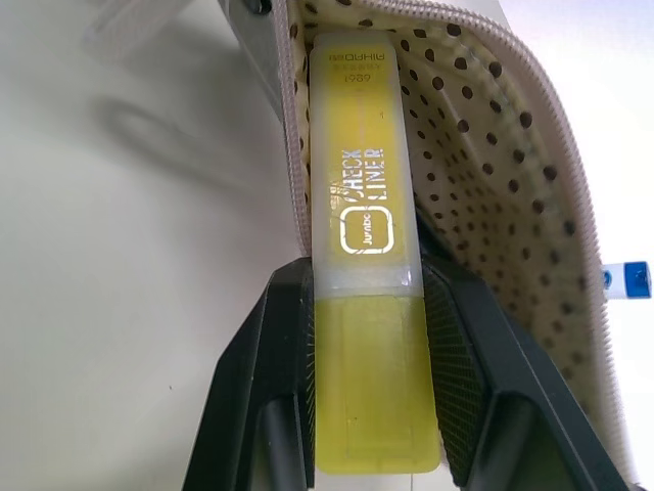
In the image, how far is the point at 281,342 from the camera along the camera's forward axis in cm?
6.7

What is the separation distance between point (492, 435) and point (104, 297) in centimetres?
11.0

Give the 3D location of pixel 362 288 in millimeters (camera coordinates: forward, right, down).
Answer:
(86, 9, 9)

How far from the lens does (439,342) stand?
0.248ft

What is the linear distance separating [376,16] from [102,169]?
93mm

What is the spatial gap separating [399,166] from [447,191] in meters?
0.035

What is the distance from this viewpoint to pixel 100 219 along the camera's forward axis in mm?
123

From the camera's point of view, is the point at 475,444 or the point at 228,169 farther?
the point at 228,169

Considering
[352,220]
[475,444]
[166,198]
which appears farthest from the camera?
[166,198]

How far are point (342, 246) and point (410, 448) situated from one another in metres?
0.043

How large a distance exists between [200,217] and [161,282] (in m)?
0.030

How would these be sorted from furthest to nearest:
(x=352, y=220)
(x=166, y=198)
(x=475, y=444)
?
(x=166, y=198)
(x=352, y=220)
(x=475, y=444)

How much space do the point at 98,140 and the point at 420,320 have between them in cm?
11.1

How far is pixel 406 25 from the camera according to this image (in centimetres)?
10.0

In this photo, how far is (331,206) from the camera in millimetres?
96

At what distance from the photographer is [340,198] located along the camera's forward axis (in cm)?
9.7

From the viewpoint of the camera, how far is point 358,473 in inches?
3.06

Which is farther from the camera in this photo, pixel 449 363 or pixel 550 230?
pixel 550 230

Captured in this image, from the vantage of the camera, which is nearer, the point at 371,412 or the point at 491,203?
the point at 371,412

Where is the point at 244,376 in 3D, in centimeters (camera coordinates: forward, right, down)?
(6.2, -1.2, 2.0)

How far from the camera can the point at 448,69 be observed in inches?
4.21

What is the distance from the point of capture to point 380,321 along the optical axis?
84mm

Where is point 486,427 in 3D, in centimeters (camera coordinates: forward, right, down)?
(5.9, 2.5, 2.7)
